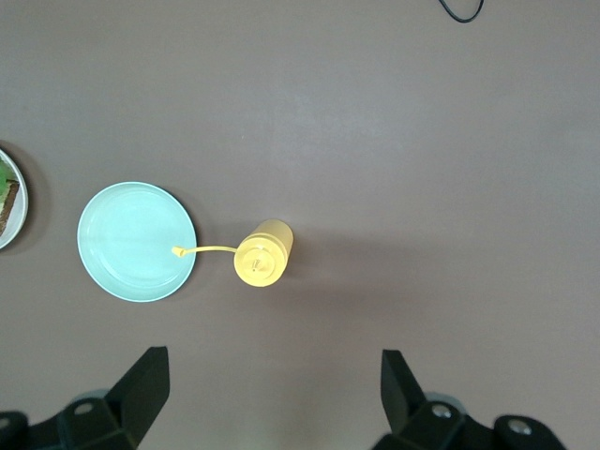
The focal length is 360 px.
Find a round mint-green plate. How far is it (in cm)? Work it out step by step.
Location: (132, 224)
Edge pixels: (136, 182), (136, 301)
Span in the image = 301 - 182 = 119 px
Physical span ~ 19.8 cm
Depth = focal length * physical span / span in the image = 360 * 19.8 / 119 = 59.9 cm
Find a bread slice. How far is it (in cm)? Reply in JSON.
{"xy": [7, 201], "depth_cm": 59.7}
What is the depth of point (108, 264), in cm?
60.7
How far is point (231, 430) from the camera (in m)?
0.652
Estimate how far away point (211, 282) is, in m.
0.613
